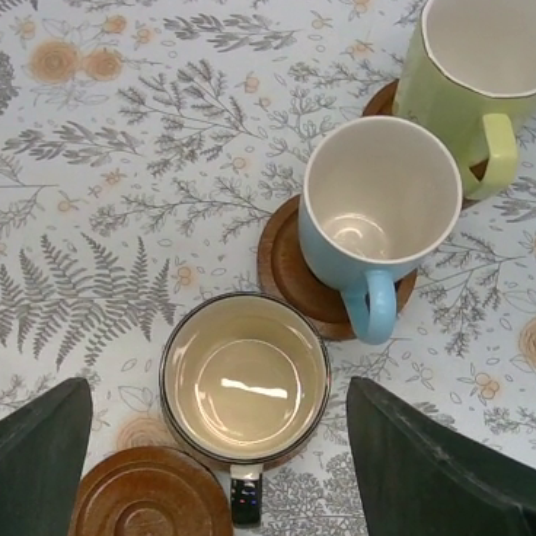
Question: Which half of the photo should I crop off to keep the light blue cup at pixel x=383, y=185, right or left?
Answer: left

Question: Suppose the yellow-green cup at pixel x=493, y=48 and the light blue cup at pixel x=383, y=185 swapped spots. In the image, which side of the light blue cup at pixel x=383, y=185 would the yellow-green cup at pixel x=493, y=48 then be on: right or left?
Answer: left

